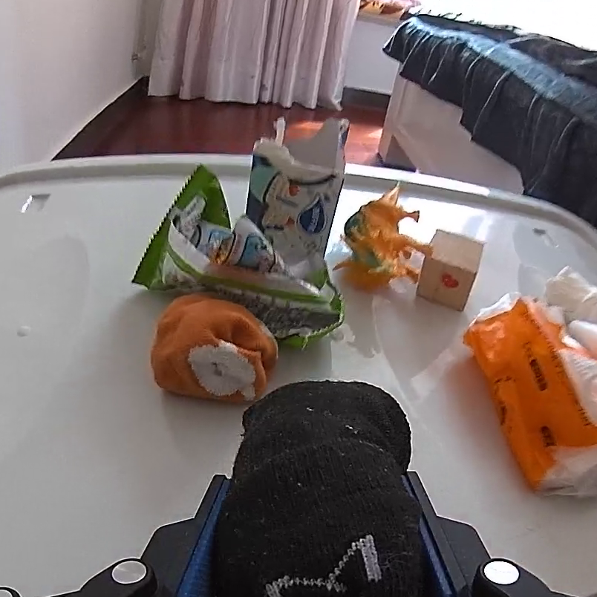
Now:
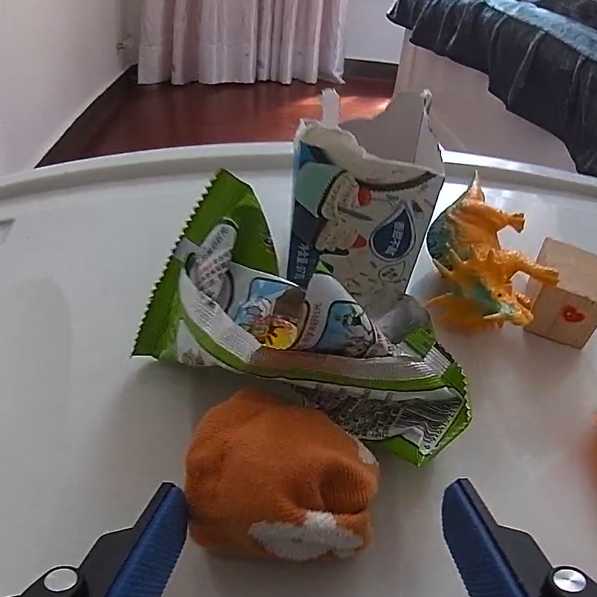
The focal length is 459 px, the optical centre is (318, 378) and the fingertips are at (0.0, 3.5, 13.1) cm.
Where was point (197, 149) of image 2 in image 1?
[196, 156]
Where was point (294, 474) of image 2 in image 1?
[216, 321]
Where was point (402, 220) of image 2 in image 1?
[317, 206]
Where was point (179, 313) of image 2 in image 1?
[165, 249]
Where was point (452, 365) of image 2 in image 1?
[336, 296]
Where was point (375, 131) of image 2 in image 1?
[309, 147]
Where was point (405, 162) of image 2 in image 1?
[318, 167]
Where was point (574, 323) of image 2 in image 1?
[451, 288]
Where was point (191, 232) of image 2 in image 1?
[178, 202]
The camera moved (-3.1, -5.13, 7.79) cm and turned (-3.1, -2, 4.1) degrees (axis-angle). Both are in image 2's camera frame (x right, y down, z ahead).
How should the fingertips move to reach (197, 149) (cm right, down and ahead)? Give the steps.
Match in image 1: (196, 156)
Lens distortion: too large to triangulate
Depth by eye ≈ 27.1 cm
Right of the camera ≈ -8.1 cm
Down from the camera ≈ -15.3 cm
From the fingertips = (right, down, depth) − fingertips = (-8.1, -15.3, 27.1) − (0.0, 3.5, 13.1) = (-8.1, -18.8, 14.0) cm
Between the fingers? no
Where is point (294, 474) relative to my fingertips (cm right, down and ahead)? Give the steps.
Match in image 1: (216, 321)
Lens distortion: small
With the camera's turn undone = (216, 321) rotated by (3.1, 2, -4.1) degrees = (227, 303)
Disparity in y = 303 − 474 = -171 px
Pixels from centre = 303 − 378 = -75 px
Depth = (focal length × move down − pixels from centre × move ahead) ÷ disparity = (459 × (-5.13) − (-75) × 7.79) ÷ (-171) = (-2354.67 − (-584.25)) ÷ (-171) = -1770.42 ÷ (-171) = 10.4 cm
Right of the camera = (x − centre x) × depth ÷ focal length = (294 − 318) × 10.4 ÷ 459 = -0.5 cm
Down from the camera = (y − centre y) × depth ÷ focal length = (474 − 378) × 10.4 ÷ 459 = 2.2 cm
From the fingertips = (right, down, depth) − fingertips = (-0.5, 2.2, 10.4) − (0.0, 3.5, 13.1) = (-0.5, -1.3, -2.7) cm
Between the fingers? no
